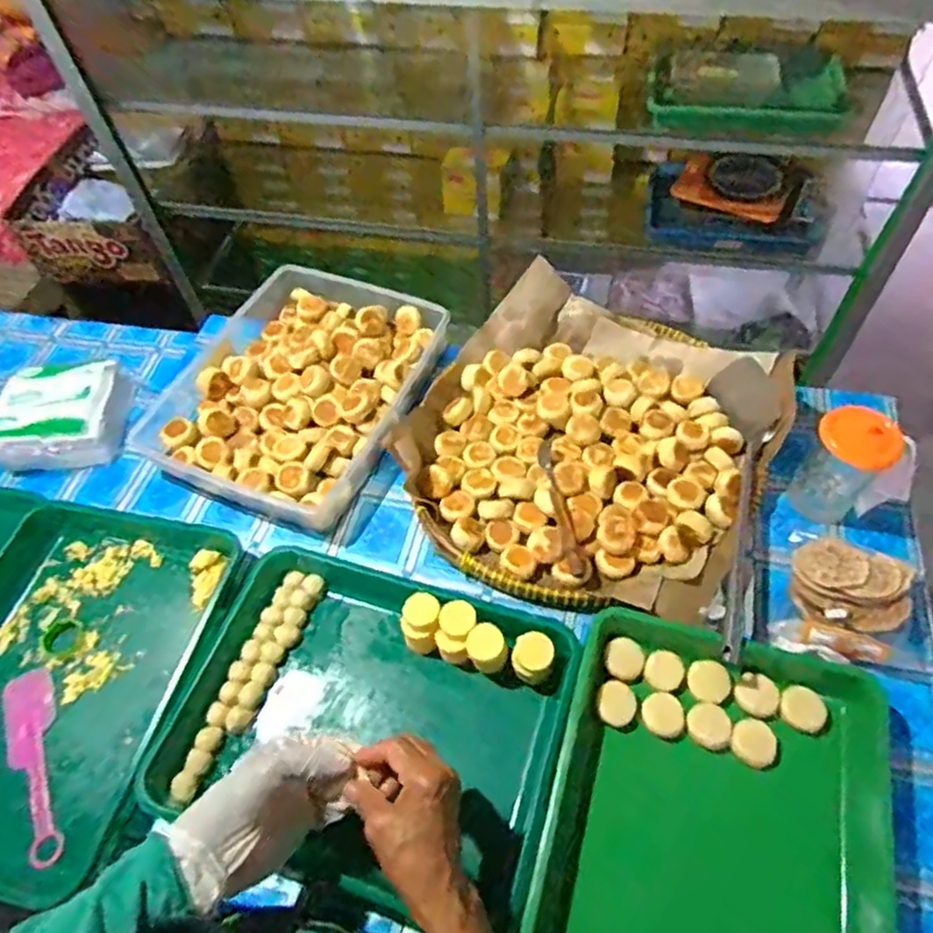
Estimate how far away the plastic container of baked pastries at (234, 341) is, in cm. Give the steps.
Edge pixels: (353, 279), (222, 503)
Real size ~ 34.9 cm
Apparent size = sqrt((353 - 222)**2 + (503 - 279)**2) = 259 px
Focal length ~ 640 px
Distance = focal length * real size / apparent size = 640 * 34.9 / 259 = 86.2 cm
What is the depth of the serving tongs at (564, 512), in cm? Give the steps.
Edge pixels: (541, 443), (583, 580)
Real size ~ 16.3 cm
Apparent size = sqrt((583 - 541)**2 + (580 - 443)**2) = 143 px
Distance = focal length * real size / apparent size = 640 * 16.3 / 143 = 73.0 cm
